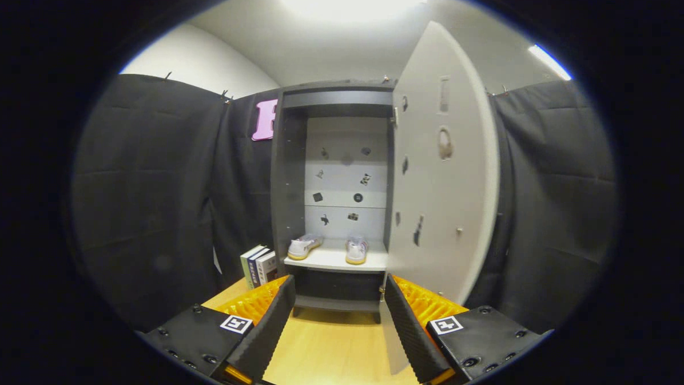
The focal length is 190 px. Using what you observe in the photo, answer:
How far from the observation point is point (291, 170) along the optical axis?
25.24 inches

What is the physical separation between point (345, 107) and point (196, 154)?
89.5cm

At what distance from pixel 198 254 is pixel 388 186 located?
111.0 cm

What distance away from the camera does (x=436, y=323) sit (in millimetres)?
60

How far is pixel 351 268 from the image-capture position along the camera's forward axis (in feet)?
1.683

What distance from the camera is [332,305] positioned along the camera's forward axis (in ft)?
1.699

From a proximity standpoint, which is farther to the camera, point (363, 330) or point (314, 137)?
point (314, 137)

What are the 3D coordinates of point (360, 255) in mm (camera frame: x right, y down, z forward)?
(57, 225, 548)

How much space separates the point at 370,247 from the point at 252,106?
110.6 cm

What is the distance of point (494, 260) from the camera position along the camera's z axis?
71.1cm

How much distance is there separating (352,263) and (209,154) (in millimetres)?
1068

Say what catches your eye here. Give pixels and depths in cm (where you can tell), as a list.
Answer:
- open door [444,169]
- wooden table [329,352]
- cabinet [288,180]: 61.5 cm

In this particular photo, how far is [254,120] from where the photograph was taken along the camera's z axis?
0.941 m

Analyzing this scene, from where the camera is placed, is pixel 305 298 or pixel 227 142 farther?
pixel 227 142

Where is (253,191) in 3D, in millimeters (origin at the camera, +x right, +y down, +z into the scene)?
(-474, -13, 931)

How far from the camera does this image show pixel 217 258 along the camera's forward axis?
3.079ft

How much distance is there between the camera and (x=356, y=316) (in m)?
0.578

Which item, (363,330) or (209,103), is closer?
(363,330)
